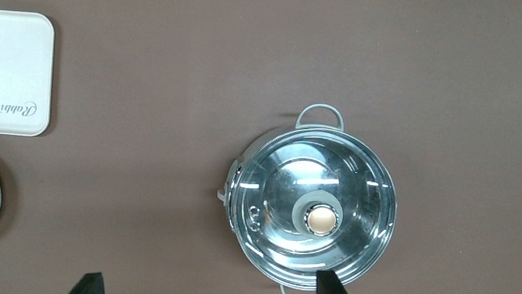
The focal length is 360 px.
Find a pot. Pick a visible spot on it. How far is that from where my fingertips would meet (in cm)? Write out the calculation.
Where the fingertips would meet: pixel (210, 277), depth ≈ 16.4 cm
Pot: pixel (307, 196), depth ≈ 49.7 cm
Ahead = object depth - fingertip depth = 49.7 - 16.4 = 33.3 cm
Right of the fingertips ≈ 11.2 cm
Down from the fingertips ≈ 0.9 cm
Distance = √(ahead² + right² + down²) = √(33.3² + 11.2² + 0.9²) = 35.1 cm
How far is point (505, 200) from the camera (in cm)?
64.9
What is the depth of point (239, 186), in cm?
55.1
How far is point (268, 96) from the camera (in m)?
0.645
